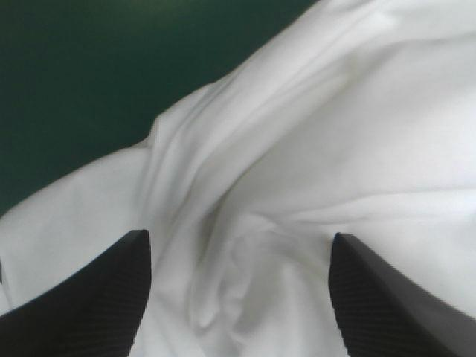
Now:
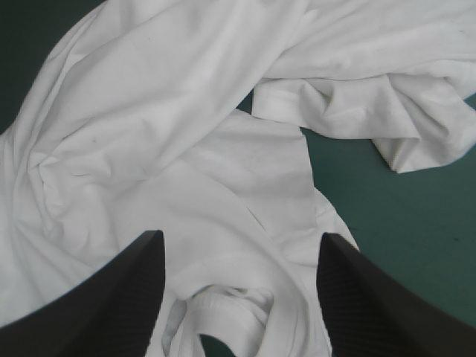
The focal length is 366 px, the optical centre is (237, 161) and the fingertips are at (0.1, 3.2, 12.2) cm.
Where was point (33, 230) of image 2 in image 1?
[170, 307]
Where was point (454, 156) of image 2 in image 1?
out of view
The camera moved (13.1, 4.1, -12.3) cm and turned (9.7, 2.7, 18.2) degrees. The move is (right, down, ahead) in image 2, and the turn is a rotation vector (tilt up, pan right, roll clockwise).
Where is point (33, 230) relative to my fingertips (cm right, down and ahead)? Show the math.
Same point in image 1: (170, 307)
Lens distortion: small
Without the rotation = (170, 307) rotated by (-9.7, -2.7, -18.2) degrees = (210, 404)
Parallax in x = 210 - 33 = 177 px
Pixels from centre = 210 - 237 = -27 px
Depth = (focal length * move right - pixels from centre * move ahead) / parallax = (366 * 13.1 - (-27) * (-12.3)) / 177 = (4794.6 - 332.1) / 177 = 4462.5 / 177 = 25.2 cm
Right of the camera ~ -13.9 cm
Down from the camera ~ 4.7 cm
From the fingertips = (right, down, depth) - fingertips = (-13.9, 4.7, 25.2) - (0.1, 3.2, 12.2) = (-14.0, 1.5, 13.0) cm
Between the fingers? no
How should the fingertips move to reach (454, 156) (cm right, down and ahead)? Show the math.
Same point in image 1: out of view, so can't triangulate
Depth ~ 23.1 cm
Right of the camera ~ 13.5 cm
Down from the camera ~ -0.3 cm
From the fingertips = (right, down, depth) - fingertips = (13.5, -0.3, 23.1) - (0.1, 3.2, 12.2) = (13.4, -3.5, 10.9) cm
Between the fingers? no
